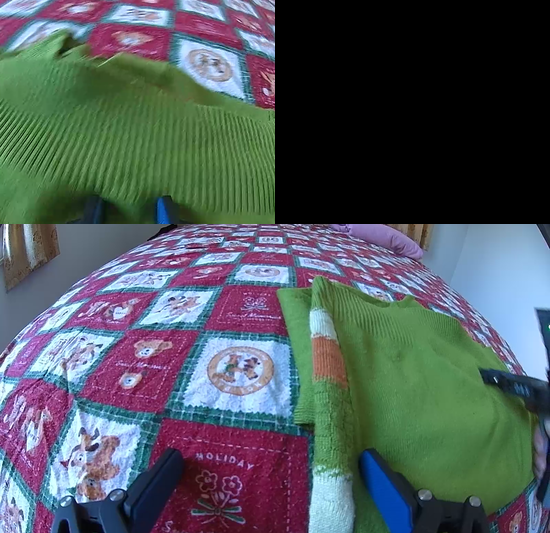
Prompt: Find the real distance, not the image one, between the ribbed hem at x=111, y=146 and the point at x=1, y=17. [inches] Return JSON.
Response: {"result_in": 11.1}

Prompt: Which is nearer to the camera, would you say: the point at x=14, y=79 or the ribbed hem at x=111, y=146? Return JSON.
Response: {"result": "ribbed hem at x=111, y=146"}

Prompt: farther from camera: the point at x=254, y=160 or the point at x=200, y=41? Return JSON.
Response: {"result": "point at x=200, y=41"}

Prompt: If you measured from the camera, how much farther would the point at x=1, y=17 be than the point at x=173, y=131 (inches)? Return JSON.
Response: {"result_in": 5.4}

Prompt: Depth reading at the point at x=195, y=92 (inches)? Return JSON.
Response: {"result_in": 7.2}

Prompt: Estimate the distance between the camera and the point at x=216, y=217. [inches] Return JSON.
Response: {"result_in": 4.5}

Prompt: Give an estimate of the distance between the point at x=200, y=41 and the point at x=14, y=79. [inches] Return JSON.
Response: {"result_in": 8.3}

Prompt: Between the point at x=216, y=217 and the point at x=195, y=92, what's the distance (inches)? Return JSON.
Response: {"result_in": 3.9}

